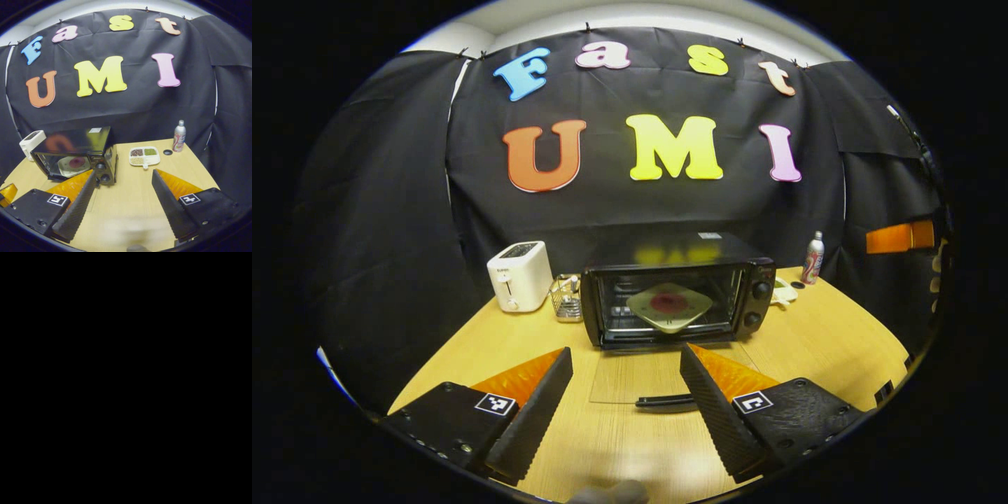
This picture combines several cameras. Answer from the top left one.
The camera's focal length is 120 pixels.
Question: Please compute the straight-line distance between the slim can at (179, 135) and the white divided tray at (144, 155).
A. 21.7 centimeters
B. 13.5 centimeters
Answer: A

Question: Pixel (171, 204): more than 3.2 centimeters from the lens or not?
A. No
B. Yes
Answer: B

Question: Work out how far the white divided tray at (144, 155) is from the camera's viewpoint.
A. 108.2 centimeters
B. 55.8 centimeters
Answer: B

